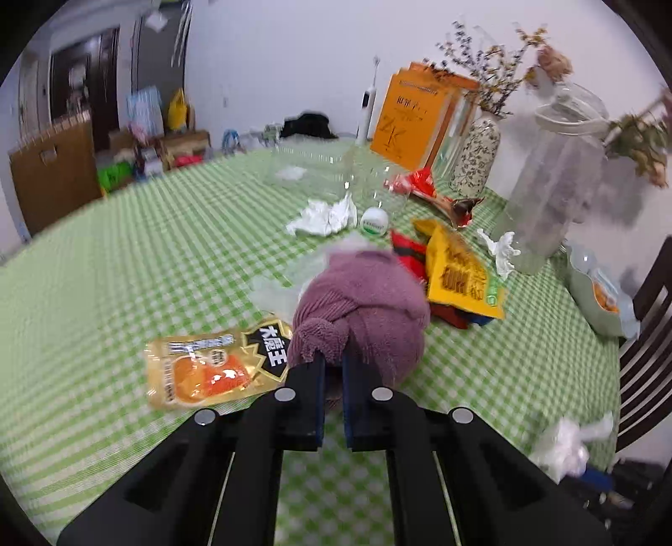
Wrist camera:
I need the depth offset of point <441, 342> relative to point <169, 412>, please. (in centimeters)
Answer: 7.8
Estimate depth: point <300, 294>. (in centimeters)
Answer: 21.8
For point <289, 221> and point <538, 391>, which is farther from the camera?
Answer: point <289, 221>
Of point <456, 406> and point <274, 200>, which one is farther from the camera?
Answer: point <274, 200>
